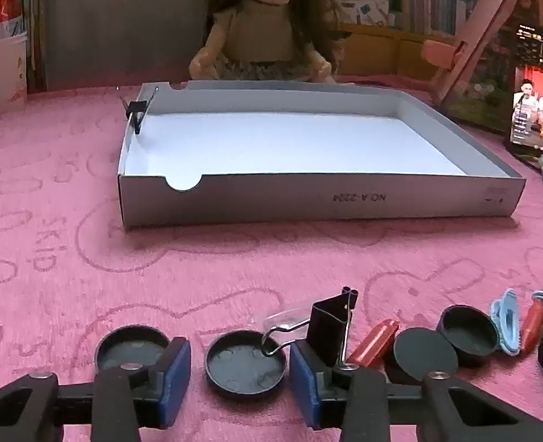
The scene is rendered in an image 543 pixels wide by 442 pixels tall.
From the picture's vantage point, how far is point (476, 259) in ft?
0.837

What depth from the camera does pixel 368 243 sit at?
0.257m

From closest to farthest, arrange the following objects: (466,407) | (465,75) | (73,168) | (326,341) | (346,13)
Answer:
(466,407) < (326,341) < (73,168) < (465,75) < (346,13)

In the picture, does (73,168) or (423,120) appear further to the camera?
(423,120)

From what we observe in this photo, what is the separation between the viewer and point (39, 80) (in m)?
0.498

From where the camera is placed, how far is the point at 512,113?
44.4cm

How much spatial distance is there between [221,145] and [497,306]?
0.841ft

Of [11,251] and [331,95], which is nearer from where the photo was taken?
[11,251]

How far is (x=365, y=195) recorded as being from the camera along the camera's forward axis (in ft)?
0.871

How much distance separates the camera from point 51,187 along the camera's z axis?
0.285 metres

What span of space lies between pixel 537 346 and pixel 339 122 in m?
0.320

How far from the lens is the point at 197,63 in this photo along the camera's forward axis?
45.7cm

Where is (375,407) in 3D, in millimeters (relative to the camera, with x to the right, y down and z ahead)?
(23, 39, 81)

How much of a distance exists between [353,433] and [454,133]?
0.381 meters

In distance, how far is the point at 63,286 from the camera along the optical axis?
0.199 m

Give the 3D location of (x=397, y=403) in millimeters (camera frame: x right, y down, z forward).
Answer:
(33, 46, 95)

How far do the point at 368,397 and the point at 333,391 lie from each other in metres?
0.016
